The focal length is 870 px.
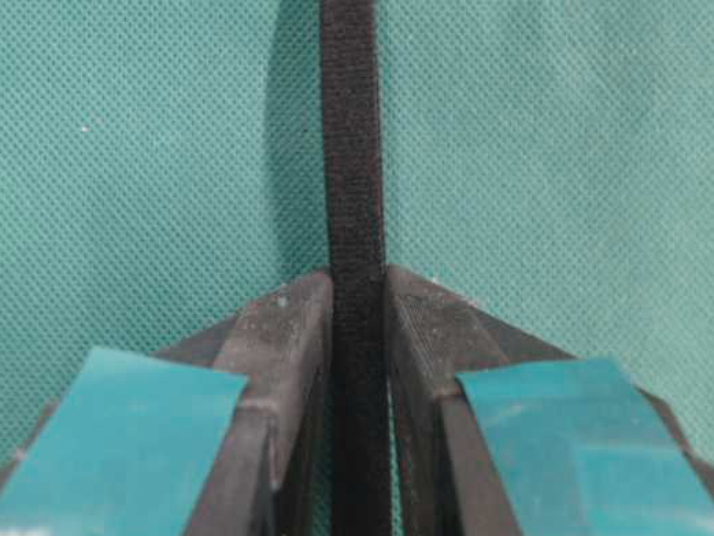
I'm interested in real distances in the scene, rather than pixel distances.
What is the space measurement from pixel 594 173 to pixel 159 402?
0.290 feet

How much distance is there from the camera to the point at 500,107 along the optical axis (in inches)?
5.59

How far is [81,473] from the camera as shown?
0.071 meters

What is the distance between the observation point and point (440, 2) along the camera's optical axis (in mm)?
142

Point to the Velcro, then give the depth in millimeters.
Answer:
(354,139), 147 millimeters

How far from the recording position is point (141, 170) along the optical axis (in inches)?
5.39

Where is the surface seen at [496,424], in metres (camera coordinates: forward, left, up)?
(0.079, -0.013, -0.014)

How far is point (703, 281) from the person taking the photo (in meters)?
0.143

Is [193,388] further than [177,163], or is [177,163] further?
[177,163]

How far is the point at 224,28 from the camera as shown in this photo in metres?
0.139

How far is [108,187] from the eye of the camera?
13.6cm

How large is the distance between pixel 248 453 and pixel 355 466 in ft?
0.247

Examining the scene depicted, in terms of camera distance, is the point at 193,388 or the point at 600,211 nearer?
the point at 193,388

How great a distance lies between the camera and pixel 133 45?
0.453ft

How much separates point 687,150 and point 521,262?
0.033 meters

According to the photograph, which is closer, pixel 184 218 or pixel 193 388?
pixel 193 388

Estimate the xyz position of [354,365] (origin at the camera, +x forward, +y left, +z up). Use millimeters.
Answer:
(146, 0, -16)
